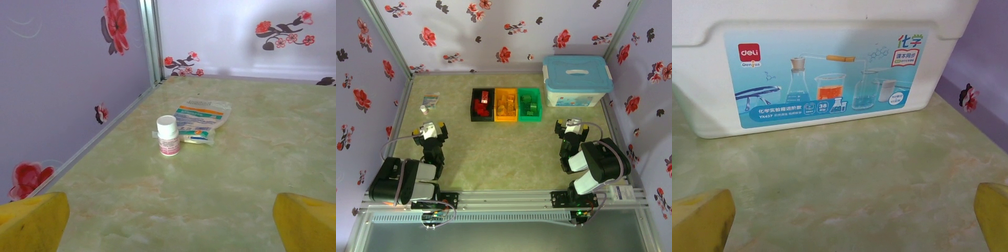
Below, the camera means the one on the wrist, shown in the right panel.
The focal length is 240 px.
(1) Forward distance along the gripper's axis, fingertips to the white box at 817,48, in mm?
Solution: 138
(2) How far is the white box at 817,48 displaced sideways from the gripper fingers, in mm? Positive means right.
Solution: -29
